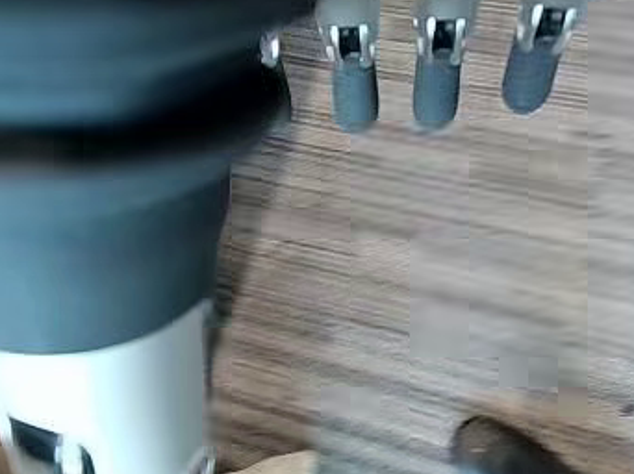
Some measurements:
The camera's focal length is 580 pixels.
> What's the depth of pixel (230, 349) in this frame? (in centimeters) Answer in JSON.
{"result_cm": 63}
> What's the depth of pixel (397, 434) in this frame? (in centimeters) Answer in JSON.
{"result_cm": 58}
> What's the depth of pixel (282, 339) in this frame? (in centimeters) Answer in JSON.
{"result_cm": 63}
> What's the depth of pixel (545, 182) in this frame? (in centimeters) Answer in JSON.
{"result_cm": 62}
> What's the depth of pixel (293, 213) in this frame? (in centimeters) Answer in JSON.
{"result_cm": 67}
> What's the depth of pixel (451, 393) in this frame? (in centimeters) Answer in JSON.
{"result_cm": 58}
